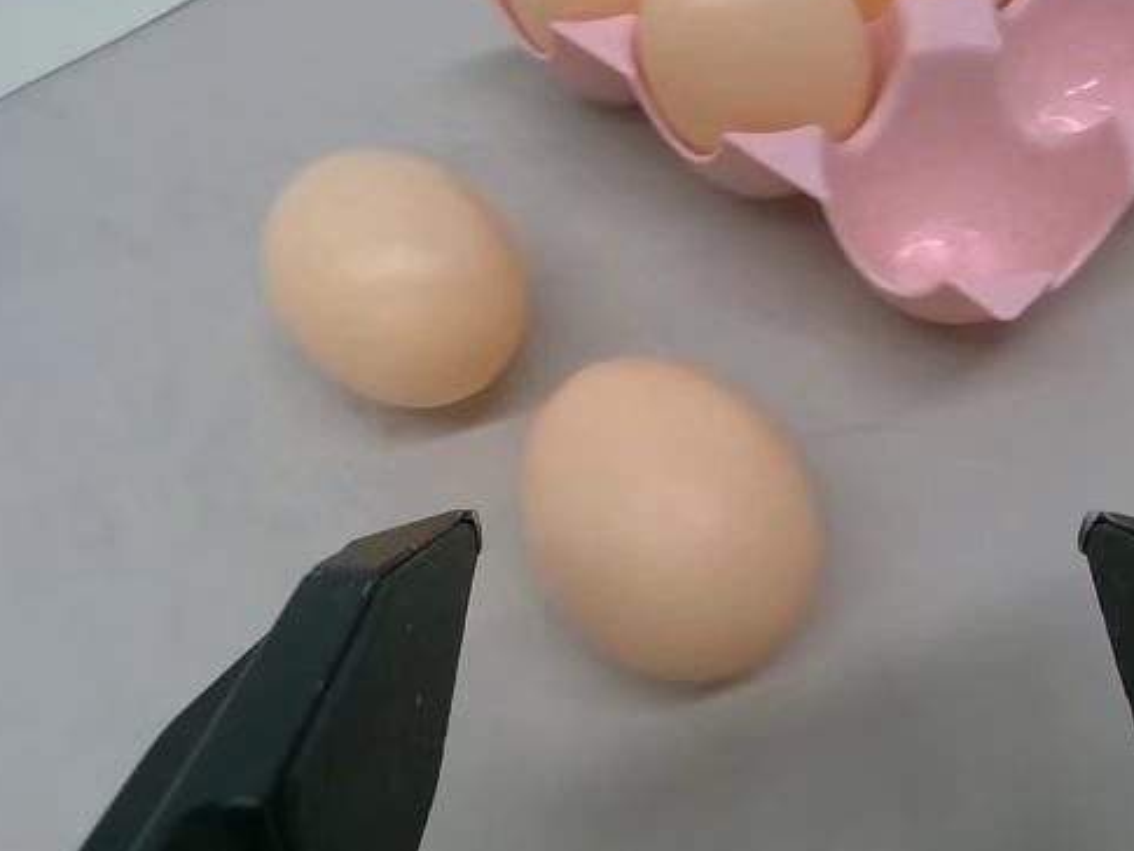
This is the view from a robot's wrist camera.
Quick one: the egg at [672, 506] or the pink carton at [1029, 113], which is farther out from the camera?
pink carton
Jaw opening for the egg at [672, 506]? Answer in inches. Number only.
1.9
